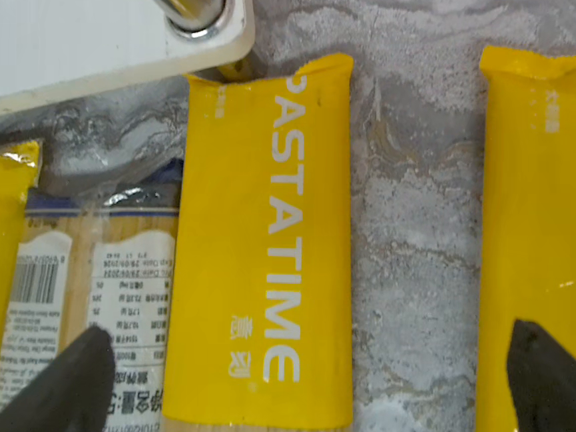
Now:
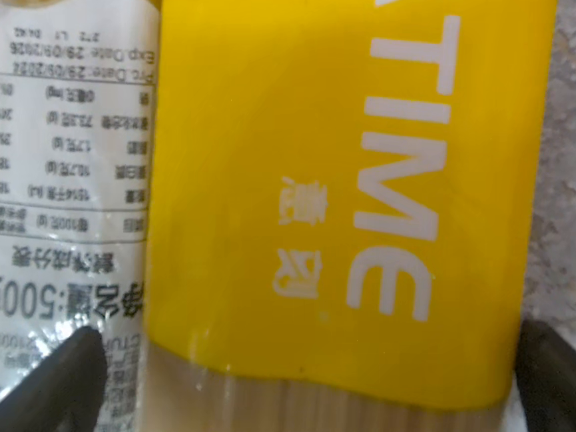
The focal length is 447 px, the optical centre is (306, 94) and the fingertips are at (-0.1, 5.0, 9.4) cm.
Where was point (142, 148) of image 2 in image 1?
[164, 311]
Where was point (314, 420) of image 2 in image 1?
out of view
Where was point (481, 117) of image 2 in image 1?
[314, 279]
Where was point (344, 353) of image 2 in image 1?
[263, 404]
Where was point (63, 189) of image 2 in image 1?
[124, 336]
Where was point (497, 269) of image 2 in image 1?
[330, 351]
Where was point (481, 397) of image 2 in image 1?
[331, 422]
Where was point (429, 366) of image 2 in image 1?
[302, 403]
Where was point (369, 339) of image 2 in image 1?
[274, 395]
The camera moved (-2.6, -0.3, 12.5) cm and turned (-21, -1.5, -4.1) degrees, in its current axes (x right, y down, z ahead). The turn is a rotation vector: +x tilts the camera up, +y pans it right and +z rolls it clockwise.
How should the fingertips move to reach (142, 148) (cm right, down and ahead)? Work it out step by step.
Same point in image 1: (164, 311)
Lens distortion: small
With the camera's turn undone = (164, 311) rotated by (21, 1.5, 4.1) degrees = (181, 123)
Disparity in x = 181 - 142 = 39 px
Pixels from centre = 181 - 306 = -125 px
Depth = (focal length · move right - pixels from centre · move ahead) / disparity = (447 · (-2.6) - (-125) · 12.5) / 39 = (-1162.2 - (-1562.5)) / 39 = 400.3 / 39 = 10.3 cm
Right of the camera = (x - centre x) · depth / focal length = (142 - 306) · 10.3 / 447 = -3.8 cm
Down from the camera = (y - centre y) · depth / focal length = (148 - 94) · 10.3 / 447 = 1.2 cm
Offset = (right, down, depth) - fingertips = (-3.8, 1.2, 10.3) - (-0.1, 5.0, 9.4) = (-3.7, -3.8, 0.9) cm
Between the fingers? no
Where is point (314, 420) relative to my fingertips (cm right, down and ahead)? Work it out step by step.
Same point in image 1: out of view, so can't triangulate
Depth by eye ≈ 8.7 cm
Right of the camera ≈ 0.2 cm
Down from the camera ≈ 6.0 cm
Offset = (right, down, depth) - fingertips = (0.2, 6.0, 8.7) - (-0.1, 5.0, 9.4) = (0.3, 1.0, -0.7) cm
Between the fingers? yes
